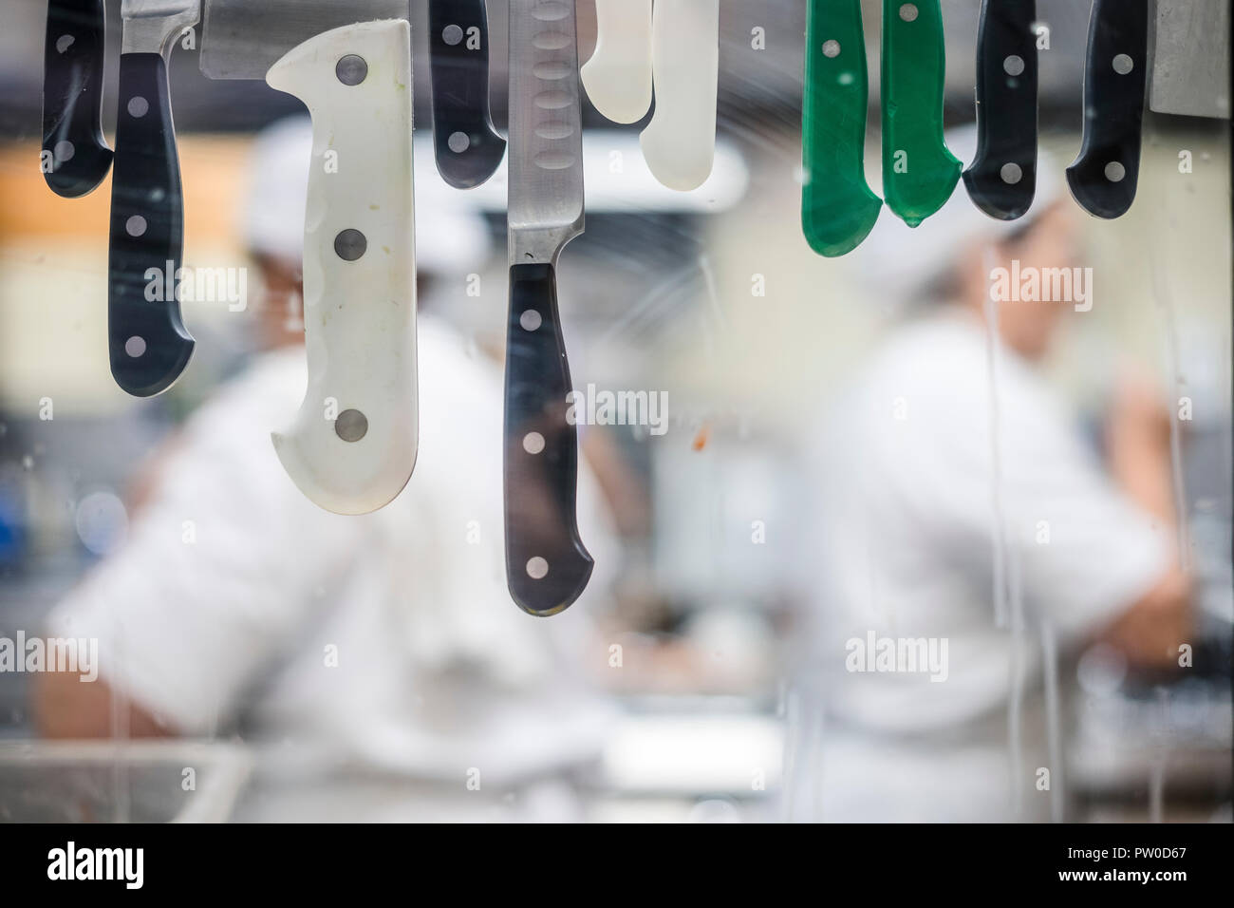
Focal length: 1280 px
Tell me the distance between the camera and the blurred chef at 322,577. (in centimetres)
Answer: ~137 centimetres
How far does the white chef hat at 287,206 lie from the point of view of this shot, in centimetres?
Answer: ~135 centimetres
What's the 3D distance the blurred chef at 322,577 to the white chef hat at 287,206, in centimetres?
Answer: ~39 centimetres
